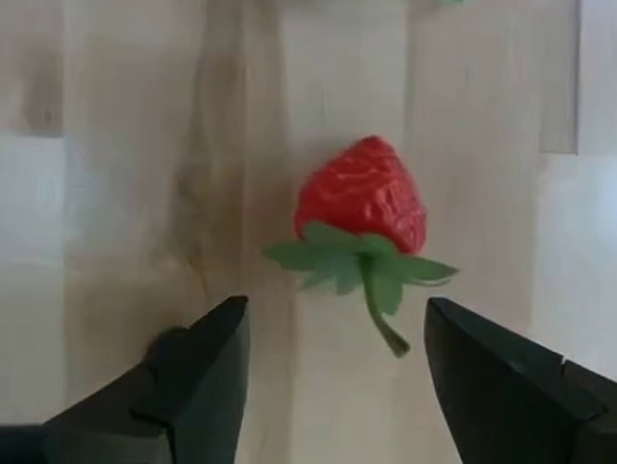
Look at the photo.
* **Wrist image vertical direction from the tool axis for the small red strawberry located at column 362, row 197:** Up
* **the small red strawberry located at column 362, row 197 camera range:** 11cm
